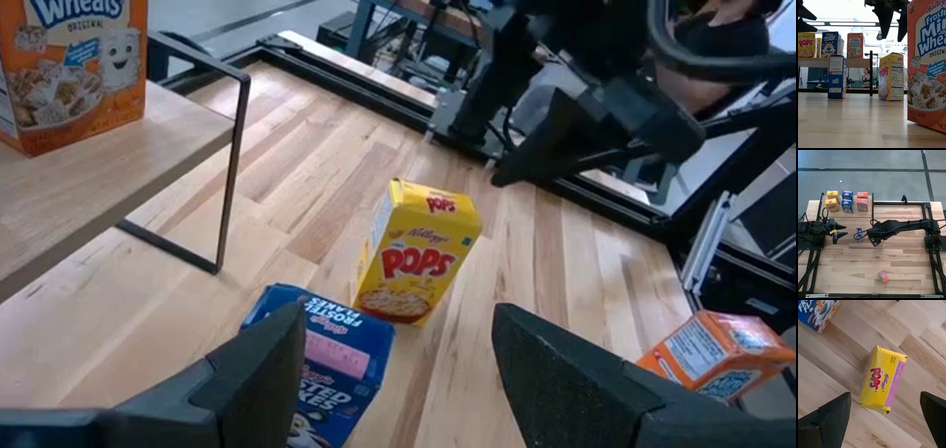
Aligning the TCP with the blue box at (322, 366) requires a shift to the left.
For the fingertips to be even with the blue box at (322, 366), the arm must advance 81 mm.
